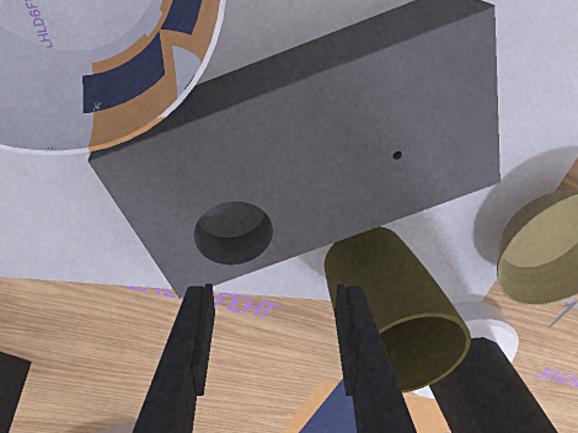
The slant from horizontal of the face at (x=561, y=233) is 0°.
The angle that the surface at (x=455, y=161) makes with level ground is 0°.
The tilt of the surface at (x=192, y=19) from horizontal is 66°.
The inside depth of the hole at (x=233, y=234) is 22 mm.
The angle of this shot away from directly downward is 37°.
